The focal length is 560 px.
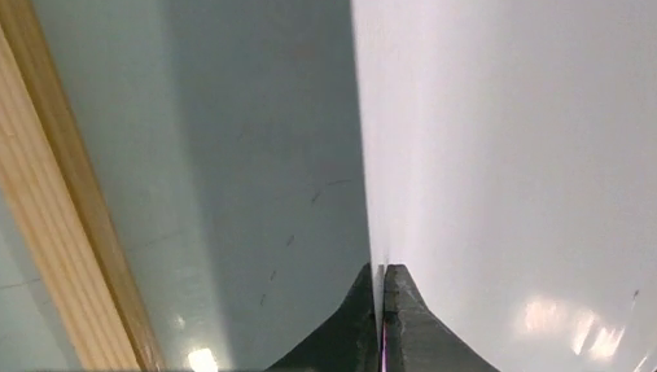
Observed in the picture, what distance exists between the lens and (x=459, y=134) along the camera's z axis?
0.684 ft

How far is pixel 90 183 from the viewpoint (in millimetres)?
172

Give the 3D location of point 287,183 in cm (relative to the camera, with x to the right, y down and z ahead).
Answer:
(-1.4, -0.1, 19.8)

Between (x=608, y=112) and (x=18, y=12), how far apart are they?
21.7 cm

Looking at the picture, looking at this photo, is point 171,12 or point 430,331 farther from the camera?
point 171,12

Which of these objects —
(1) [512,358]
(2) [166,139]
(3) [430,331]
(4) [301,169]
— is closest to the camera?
(3) [430,331]

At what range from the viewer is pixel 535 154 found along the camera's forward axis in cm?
22.8

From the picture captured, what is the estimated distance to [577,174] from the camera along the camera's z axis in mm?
243

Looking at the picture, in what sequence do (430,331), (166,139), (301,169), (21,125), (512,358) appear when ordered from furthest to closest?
(512,358), (301,169), (166,139), (21,125), (430,331)

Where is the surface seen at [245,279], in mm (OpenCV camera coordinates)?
(-30, 34, 208)

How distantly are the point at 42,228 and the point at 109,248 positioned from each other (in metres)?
0.023

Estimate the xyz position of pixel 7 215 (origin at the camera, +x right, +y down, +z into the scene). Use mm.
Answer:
(-91, 9, 170)

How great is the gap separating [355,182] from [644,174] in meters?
0.159

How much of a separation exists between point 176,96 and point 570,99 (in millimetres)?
153

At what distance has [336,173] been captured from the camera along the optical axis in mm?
204

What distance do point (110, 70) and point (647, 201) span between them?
0.257 metres

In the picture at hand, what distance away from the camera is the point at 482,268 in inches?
9.70

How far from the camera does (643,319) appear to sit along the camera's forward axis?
1.067ft

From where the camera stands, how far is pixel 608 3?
0.682ft

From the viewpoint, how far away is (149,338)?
200 mm

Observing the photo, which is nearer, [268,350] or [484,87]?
[484,87]

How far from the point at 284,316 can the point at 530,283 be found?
12.4 cm

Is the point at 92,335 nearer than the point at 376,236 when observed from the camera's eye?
Yes
